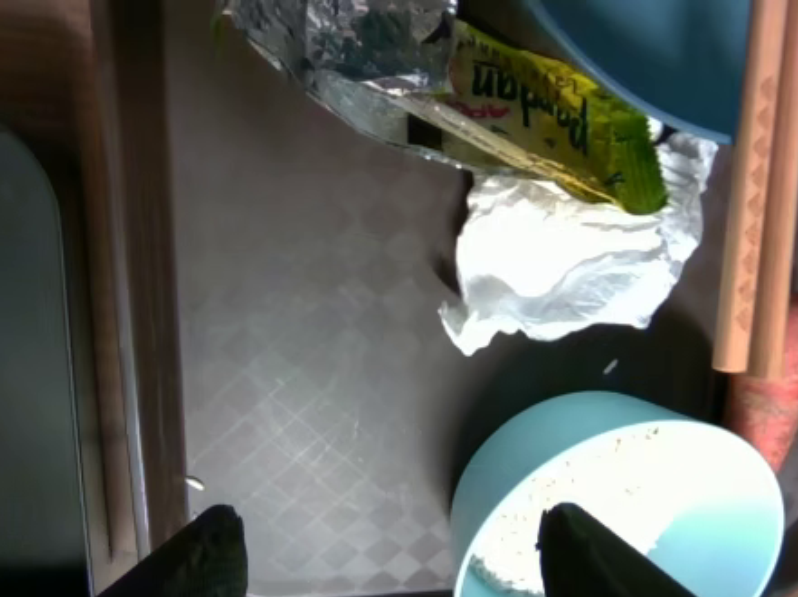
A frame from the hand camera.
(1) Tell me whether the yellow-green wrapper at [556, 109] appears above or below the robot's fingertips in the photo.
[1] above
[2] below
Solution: [1]
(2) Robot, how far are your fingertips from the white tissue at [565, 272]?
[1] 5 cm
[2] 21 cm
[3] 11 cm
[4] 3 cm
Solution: [3]
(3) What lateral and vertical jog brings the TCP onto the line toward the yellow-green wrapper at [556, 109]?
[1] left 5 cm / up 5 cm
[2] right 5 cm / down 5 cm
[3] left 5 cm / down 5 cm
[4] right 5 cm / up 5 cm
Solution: [4]
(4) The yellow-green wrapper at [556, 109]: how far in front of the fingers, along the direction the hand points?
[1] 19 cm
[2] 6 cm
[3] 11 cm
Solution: [3]
